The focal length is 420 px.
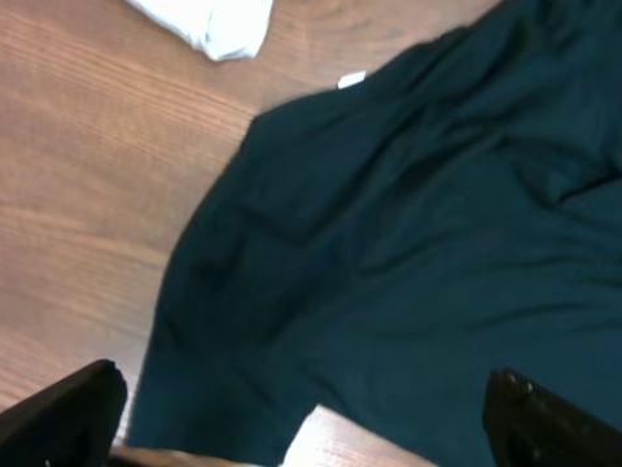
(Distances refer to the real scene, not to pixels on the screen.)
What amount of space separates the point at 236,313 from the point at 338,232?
4.99 inches

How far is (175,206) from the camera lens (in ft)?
1.313

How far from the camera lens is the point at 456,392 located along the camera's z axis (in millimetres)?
432

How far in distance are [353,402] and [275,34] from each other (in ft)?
1.210

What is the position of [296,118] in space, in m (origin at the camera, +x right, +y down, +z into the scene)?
(-0.014, -0.110, 0.403)

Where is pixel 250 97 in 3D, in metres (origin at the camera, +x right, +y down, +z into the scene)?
(-0.058, -0.129, 0.401)

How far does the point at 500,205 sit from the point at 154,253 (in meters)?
0.344

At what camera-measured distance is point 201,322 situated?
407 mm

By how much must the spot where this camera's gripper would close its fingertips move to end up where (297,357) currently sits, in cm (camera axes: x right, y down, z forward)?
(-1.1, 8.9, 32.2)

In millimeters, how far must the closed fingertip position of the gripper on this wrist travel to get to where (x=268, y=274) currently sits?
317

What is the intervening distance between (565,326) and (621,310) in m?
0.063

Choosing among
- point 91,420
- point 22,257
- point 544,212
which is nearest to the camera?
point 91,420

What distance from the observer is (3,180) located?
1.266 ft

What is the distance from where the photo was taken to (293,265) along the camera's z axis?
41.1cm

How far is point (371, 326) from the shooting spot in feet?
1.383

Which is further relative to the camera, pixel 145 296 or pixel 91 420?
pixel 145 296

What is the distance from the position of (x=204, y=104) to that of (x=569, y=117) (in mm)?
362

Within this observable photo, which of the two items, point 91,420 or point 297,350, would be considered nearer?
point 91,420

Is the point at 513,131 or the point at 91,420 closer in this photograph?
the point at 91,420

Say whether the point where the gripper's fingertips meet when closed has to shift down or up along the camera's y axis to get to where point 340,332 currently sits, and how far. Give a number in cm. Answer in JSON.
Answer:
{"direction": "down", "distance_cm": 6.5}

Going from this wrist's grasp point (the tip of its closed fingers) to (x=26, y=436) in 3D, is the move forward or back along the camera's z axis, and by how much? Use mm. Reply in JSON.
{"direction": "back", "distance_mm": 32}

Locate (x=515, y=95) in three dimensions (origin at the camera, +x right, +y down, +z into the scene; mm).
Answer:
(198, -134, 411)

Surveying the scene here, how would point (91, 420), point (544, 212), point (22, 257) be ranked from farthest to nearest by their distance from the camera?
1. point (544, 212)
2. point (22, 257)
3. point (91, 420)

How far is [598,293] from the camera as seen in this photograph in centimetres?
43.9

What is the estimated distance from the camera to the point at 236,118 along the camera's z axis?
401mm

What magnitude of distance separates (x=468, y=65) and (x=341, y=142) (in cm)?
13.9

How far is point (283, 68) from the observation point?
15.82 inches
